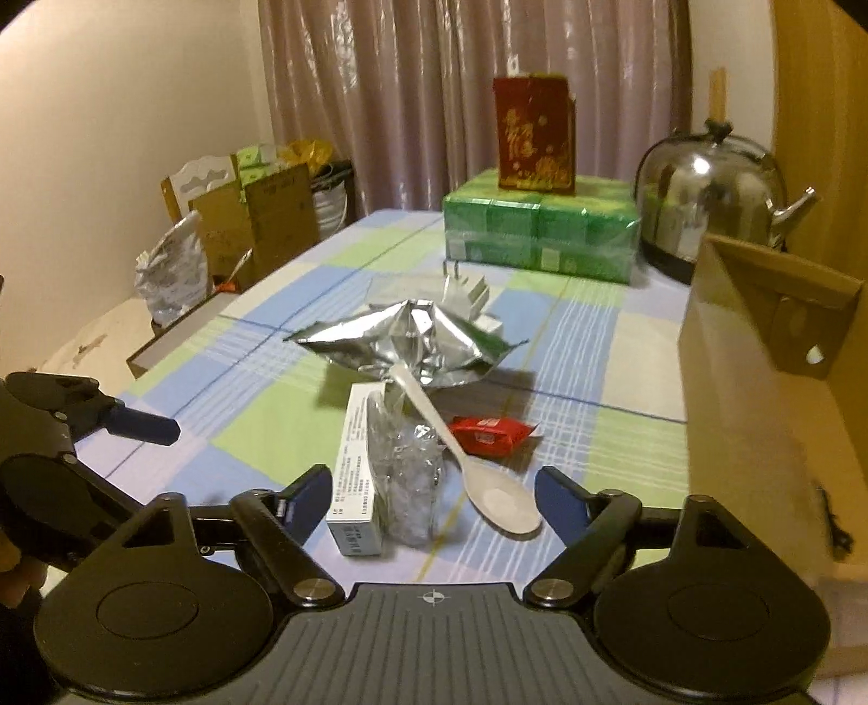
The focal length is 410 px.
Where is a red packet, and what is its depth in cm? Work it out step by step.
Location: (489, 434)
Endpoints: (455, 437), (527, 439)
Span in pixels = sqrt((527 - 455)**2 + (439 - 437)**2) = 72 px
True span ~ 5.1 cm
Distance = focal length * true span / span in pixels = 410 * 5.1 / 72 = 29.0 cm
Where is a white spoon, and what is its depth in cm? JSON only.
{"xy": [478, 478], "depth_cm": 27.2}
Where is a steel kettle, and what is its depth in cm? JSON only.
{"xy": [711, 190], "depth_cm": 41.4}
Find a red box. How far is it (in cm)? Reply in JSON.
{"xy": [535, 136], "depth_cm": 45.9}
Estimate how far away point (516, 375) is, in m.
0.362
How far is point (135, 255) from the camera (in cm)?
131.5
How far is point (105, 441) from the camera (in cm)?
31.9
